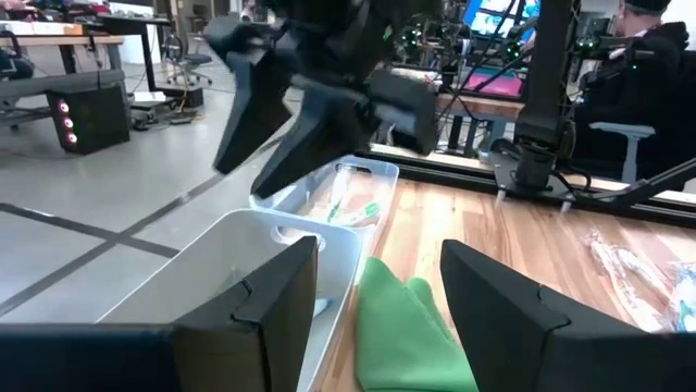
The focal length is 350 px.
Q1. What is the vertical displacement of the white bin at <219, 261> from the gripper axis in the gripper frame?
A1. Roughly 11.8 centimetres down.

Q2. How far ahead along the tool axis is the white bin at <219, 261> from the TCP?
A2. It's 20.3 centimetres.

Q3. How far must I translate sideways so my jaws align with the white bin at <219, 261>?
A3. For the white bin at <219, 261>: 13.8 centimetres left.

